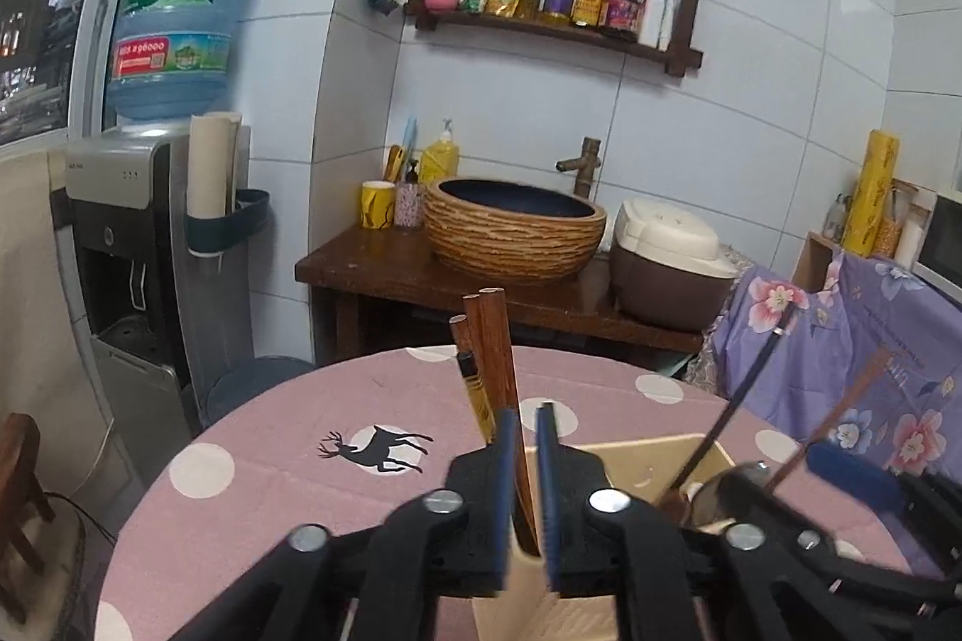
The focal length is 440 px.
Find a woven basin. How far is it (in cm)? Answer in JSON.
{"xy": [510, 231], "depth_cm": 75.2}
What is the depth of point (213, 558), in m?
0.23
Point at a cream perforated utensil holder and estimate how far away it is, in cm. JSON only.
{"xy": [526, 622], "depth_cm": 19.8}
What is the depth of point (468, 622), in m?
0.25
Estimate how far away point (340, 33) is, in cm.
67.9
